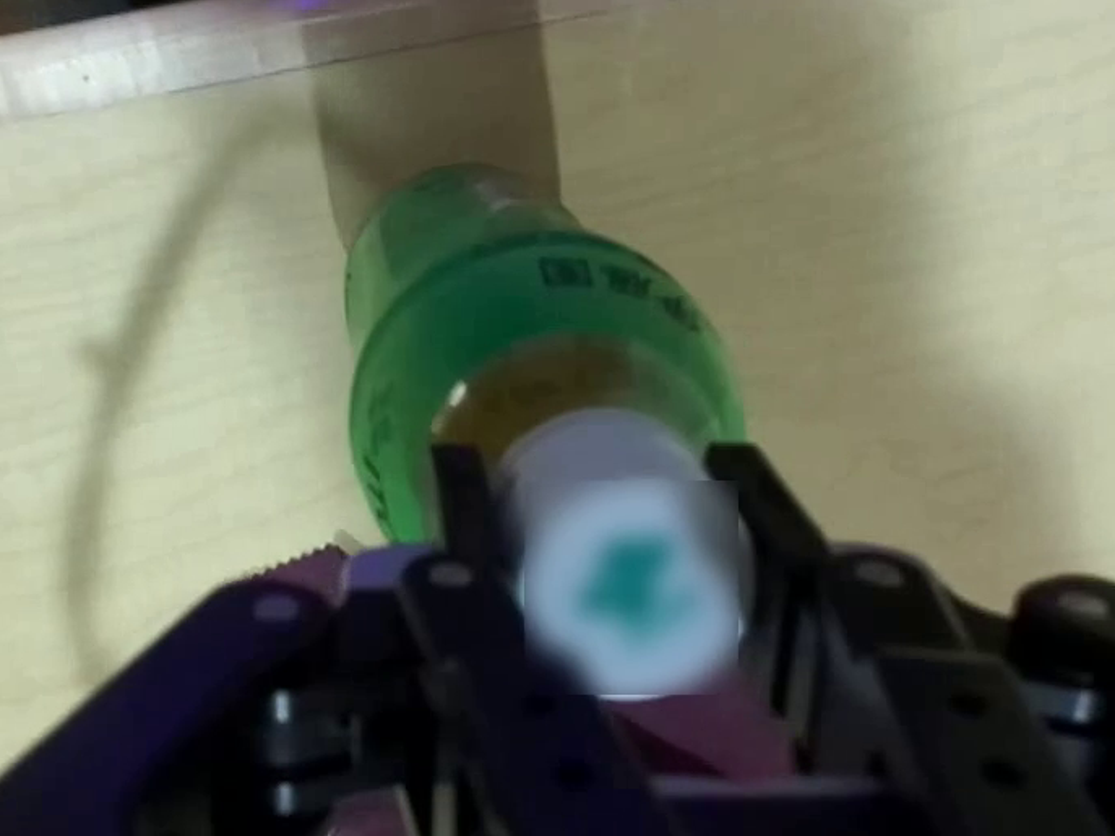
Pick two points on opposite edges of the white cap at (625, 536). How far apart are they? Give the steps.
Real size ≈ 3.7 cm
Endpoints: (599, 408), (658, 696)
Apparent size = √((658 - 599)² + (696 - 408)²) = 294 px
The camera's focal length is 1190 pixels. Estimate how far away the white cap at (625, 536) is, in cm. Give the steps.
Depth = focal length × real size / apparent size = 1190 × 3.7 / 294 = 15.0 cm
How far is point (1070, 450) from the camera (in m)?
0.367
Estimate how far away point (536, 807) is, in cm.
8.5
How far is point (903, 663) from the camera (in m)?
0.103
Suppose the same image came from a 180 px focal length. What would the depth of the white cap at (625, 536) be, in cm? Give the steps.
Depth = focal length × real size / apparent size = 180 × 3.7 / 294 = 2.3 cm
